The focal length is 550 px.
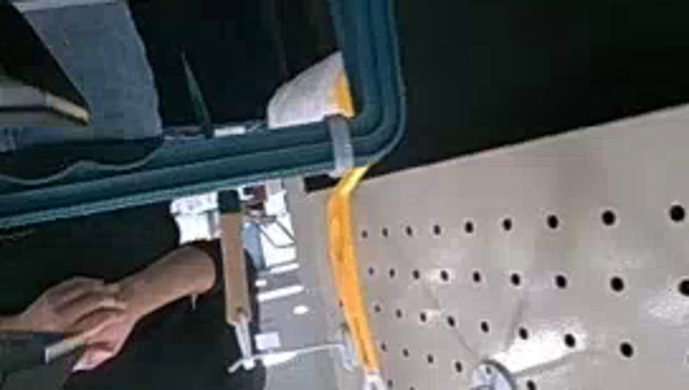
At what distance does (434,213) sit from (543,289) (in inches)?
3.43

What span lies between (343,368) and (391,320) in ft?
0.35

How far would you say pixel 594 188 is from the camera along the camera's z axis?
241 mm

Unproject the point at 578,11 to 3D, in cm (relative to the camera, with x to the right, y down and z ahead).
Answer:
(10.4, -8.2, 25.6)

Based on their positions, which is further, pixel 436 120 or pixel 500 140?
pixel 436 120

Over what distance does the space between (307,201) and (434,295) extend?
173mm

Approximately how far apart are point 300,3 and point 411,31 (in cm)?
14.7

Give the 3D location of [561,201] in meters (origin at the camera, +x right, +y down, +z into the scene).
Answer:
(0.099, 0.003, 0.256)

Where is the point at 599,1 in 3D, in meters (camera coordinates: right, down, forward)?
(0.109, -0.083, 0.246)

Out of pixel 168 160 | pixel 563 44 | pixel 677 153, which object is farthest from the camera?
pixel 563 44

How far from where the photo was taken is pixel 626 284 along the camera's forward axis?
23.1 cm

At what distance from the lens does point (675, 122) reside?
20.9 centimetres

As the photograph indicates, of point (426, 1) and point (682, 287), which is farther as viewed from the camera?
point (426, 1)

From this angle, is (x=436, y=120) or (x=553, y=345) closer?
(x=553, y=345)

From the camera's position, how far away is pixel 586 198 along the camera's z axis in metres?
0.24

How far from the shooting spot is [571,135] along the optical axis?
247mm

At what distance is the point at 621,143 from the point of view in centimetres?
22.7

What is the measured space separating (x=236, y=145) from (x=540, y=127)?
0.623 feet

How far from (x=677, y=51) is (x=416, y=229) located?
176mm

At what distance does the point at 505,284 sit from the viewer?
29.3cm

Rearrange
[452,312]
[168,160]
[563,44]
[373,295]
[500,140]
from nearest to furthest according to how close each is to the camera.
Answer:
[168,160]
[563,44]
[500,140]
[452,312]
[373,295]

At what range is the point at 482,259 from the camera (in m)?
0.31

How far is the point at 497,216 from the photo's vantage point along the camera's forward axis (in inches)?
11.49
